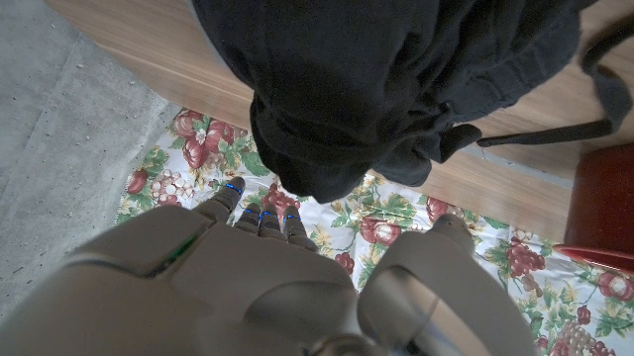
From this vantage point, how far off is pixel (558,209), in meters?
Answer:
0.324 meters
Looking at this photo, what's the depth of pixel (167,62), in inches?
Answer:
11.7 inches
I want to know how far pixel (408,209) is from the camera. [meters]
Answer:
0.500 meters
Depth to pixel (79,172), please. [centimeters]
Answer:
36.3 centimeters
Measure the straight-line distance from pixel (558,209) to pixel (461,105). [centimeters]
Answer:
35.5 centimeters
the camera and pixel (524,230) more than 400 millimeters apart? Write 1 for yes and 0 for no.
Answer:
1
